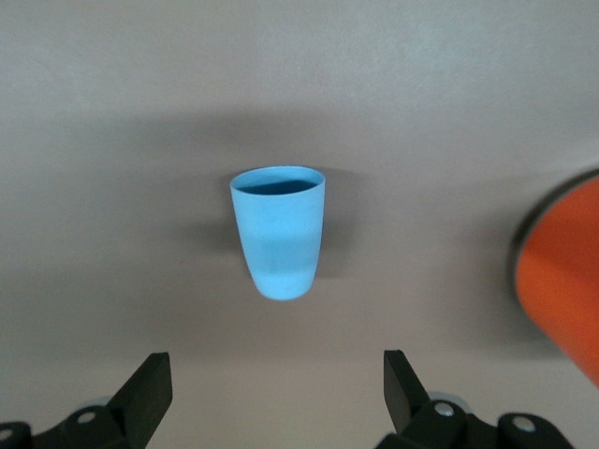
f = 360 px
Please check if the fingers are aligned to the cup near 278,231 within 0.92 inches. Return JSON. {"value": false}
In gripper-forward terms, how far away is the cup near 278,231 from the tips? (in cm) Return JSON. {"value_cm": 11.9}
